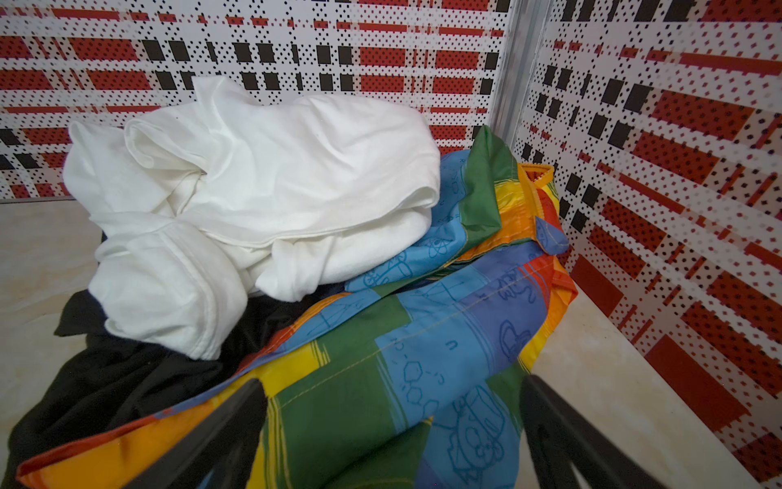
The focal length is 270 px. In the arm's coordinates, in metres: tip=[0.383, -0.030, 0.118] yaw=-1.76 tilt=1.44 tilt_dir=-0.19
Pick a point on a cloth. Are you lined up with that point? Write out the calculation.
Cloth: at (381, 338)
Going straight down, the gripper lands at: (389, 441)
Offset right in the picture ≈ -0.005 m
Offset up in the picture ≈ 0.042 m
Picture right, in the arm's axes = (cos(yaw), sin(yaw)) = (cos(-1.76), sin(-1.76)) = (-0.188, -0.982)
Picture up, in the arm's axes = (-sin(yaw), cos(yaw)) = (0.982, -0.188)
Move = offset right × picture right + offset up × picture up = -0.005 × (-0.188, -0.982) + 0.042 × (0.982, -0.188) = (0.042, -0.003) m
Target = tip + move = (0.383, -0.030) + (0.042, -0.003) = (0.425, -0.033) m
Length of the move = √(0.042² + (-0.003)²) = 0.042 m
Lined up (within 0.02 m)? 0.042 ≥ 0.02, so no
